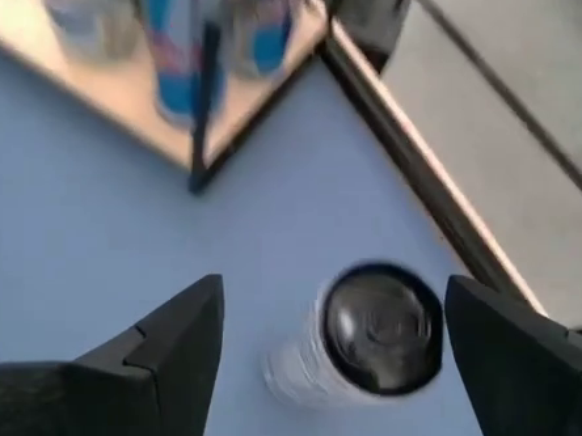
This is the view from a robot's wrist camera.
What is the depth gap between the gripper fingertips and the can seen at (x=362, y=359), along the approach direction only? 3.0 centimetres.
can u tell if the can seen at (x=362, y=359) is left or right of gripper Right.
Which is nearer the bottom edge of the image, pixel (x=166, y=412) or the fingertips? Pixel (x=166, y=412).
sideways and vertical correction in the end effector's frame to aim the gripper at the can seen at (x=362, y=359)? 1.1 centimetres to the right; 4.3 centimetres down.
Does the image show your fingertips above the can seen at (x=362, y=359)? Yes.
